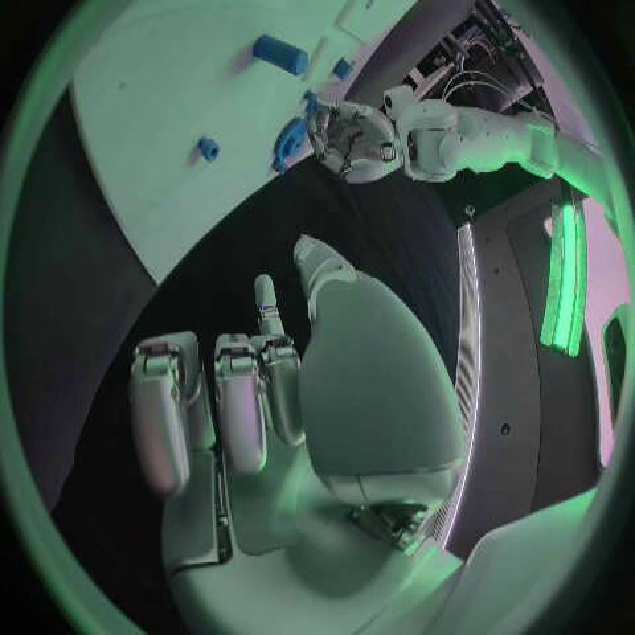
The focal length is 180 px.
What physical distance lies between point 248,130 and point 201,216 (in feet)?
0.329

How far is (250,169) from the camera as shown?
0.212 m

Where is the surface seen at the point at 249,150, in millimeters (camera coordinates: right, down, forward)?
(-78, -164, 172)

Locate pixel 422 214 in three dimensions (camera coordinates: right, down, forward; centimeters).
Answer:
(103.4, -77.5, 138.3)

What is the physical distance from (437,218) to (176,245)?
2248mm

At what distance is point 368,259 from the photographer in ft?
2.872

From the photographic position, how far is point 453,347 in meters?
1.236

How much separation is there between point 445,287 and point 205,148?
1.764 m

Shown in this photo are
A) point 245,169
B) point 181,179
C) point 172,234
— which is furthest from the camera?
point 245,169

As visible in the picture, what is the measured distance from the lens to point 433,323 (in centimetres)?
111.3

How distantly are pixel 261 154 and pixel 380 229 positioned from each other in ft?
3.125

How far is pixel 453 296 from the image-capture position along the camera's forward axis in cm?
139.3

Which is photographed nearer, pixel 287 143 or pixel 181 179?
pixel 181 179

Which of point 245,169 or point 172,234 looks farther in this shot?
point 245,169

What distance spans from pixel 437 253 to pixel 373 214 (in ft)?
2.868

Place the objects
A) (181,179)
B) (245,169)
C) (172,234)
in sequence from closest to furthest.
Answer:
(181,179), (172,234), (245,169)

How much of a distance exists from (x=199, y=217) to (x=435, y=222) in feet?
6.921

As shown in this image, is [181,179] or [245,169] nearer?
[181,179]

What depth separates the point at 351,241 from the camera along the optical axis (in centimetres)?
83.8

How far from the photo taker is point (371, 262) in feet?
2.896

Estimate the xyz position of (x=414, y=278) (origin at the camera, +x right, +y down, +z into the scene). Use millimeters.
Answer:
(691, -211, 1081)

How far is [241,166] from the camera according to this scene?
0.184 m

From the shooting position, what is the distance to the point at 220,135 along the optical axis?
110 mm
